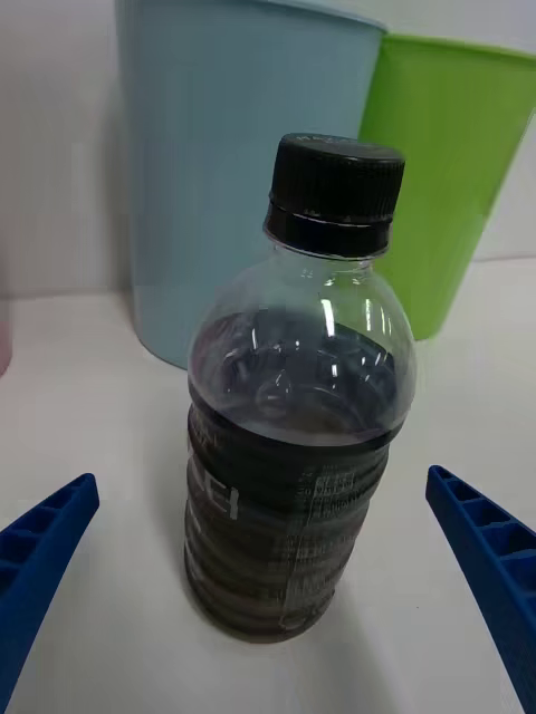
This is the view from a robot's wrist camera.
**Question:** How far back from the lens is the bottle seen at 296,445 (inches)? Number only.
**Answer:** 4.4

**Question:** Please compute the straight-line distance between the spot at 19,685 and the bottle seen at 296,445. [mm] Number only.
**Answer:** 147

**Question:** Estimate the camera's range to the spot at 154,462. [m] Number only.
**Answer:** 0.252

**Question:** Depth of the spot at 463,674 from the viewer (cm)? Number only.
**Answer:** 17.6

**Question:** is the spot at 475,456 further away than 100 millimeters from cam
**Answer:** Yep.

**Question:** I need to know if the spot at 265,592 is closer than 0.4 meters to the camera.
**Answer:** Yep.

